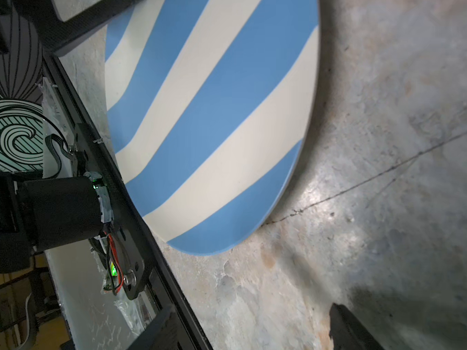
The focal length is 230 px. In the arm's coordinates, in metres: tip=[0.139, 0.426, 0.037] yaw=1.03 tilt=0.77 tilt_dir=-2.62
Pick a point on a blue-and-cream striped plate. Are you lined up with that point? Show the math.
Blue-and-cream striped plate: at (212, 52)
Spot straight below the gripper: (291, 285)
Offset right in the image ≈ -0.047 m
Offset up in the image ≈ 0.114 m
Image right, in the arm's axes = (cos(yaw), sin(yaw)) = (cos(1.03), sin(1.03)) = (0.515, 0.857)
Image up, in the arm's axes = (-sin(yaw), cos(yaw)) = (-0.857, 0.515)
Move = offset right * image right + offset up * image up = -0.047 * (0.515, 0.857) + 0.114 * (-0.857, 0.515) = (-0.122, 0.018) m
Goal = tip + move = (0.139, 0.426) + (-0.122, 0.018) = (0.017, 0.444) m
Length of the move = sqrt((-0.122)^2 + 0.018^2) = 0.123 m
Lined up (within 0.02 m)? 0.123 >= 0.02, so no
